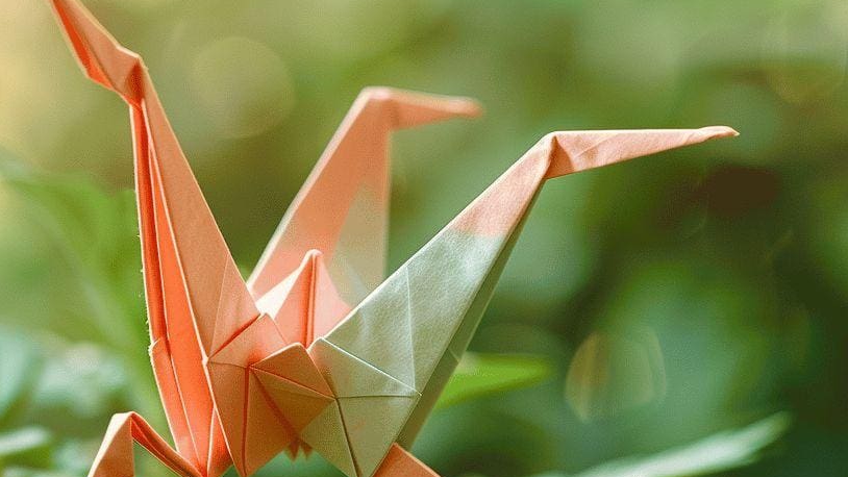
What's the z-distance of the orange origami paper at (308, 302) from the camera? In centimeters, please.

Roughly 21.9 cm from the viewpoint.

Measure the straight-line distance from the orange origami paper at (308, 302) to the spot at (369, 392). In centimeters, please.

I get 1.9 cm.

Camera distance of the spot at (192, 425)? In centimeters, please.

Somewhere near 21.2 cm.

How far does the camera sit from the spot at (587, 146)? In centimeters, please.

The depth is 20.2 cm.

